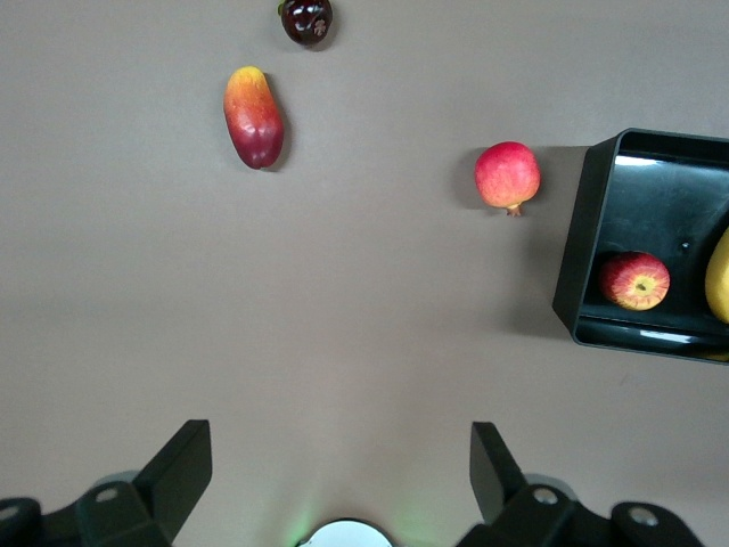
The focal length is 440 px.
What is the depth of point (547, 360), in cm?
62.1
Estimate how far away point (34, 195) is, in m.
0.625
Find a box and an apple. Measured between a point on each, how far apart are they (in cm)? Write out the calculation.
Box: at (581, 244), depth ≈ 52.5 cm
Apple: at (636, 279), depth ≈ 52.2 cm
Gap across the image ≈ 7.7 cm
Depth gap = 52.5 − 52.2 = 0.3 cm
Straight-line distance = √(gap across the image² + depth gap²) = √(7.7² + 0.3²) = 7.7 cm
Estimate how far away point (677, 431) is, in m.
0.627
